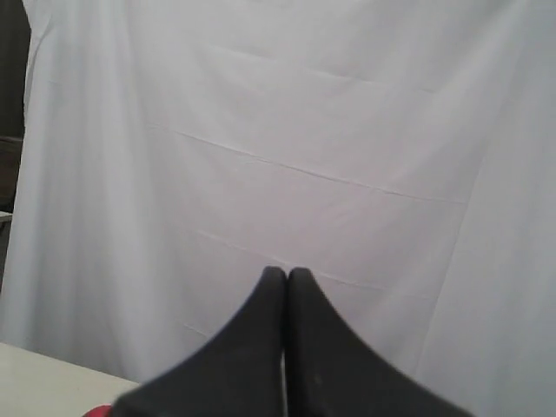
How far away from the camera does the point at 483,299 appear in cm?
95.3

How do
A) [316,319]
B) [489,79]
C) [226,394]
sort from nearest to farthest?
[226,394]
[316,319]
[489,79]

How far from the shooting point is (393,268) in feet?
3.21

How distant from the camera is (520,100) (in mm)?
880

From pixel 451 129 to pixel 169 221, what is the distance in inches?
26.40

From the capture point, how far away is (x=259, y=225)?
1003 mm

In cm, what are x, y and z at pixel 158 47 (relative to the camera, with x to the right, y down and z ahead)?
(-26.3, -31.9, 95.6)

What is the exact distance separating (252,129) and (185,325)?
0.52 m

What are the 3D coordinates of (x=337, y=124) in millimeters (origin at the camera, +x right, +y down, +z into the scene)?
(133, -146, 936)

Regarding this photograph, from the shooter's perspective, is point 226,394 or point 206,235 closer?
point 226,394

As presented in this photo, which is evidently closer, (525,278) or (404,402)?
(404,402)

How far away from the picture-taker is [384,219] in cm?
95.9

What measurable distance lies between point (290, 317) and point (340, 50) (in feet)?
2.87

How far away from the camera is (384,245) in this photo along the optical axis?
0.97 metres

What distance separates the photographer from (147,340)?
1085mm

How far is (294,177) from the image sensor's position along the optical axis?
971 millimetres

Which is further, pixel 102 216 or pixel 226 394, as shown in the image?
pixel 102 216

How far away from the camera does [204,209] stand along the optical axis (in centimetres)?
102.0

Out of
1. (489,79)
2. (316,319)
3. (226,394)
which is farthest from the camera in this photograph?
(489,79)

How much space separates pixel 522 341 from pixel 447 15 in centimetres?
71.9

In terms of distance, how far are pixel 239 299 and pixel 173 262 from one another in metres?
0.19

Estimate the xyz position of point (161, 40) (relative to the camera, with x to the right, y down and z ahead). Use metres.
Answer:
(-0.256, -0.333, 0.952)

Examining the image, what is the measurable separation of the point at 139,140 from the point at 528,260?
0.91 meters
